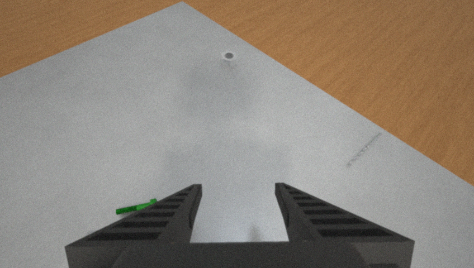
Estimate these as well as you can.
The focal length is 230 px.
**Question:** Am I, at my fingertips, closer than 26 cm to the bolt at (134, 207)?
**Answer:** Yep

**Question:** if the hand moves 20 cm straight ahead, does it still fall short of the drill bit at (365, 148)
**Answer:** Nope

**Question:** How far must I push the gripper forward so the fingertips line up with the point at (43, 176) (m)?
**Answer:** ~0.080 m

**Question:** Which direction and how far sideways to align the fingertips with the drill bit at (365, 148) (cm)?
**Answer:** Right by 13.7 cm

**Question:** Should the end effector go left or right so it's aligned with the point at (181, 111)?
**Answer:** Left

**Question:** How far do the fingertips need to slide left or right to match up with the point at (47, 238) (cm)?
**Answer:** Left by 15.5 cm

